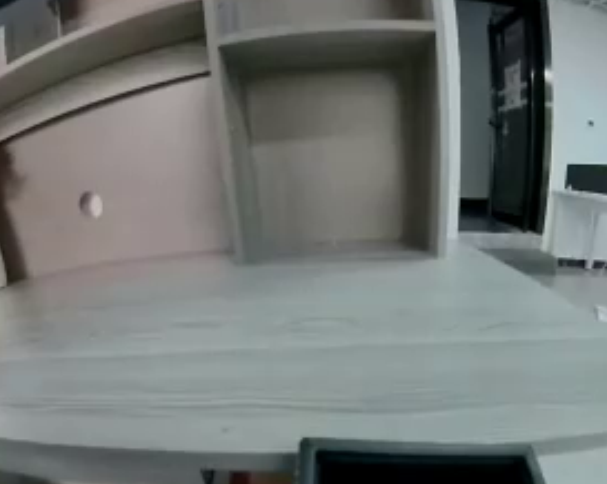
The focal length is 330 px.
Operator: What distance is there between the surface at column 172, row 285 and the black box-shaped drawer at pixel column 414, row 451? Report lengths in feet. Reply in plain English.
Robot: They're about 1.1 feet apart.
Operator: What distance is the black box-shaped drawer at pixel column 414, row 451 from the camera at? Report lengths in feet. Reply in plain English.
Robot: Estimated at 0.3 feet.
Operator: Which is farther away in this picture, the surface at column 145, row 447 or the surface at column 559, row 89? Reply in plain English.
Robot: That would be the surface at column 559, row 89.
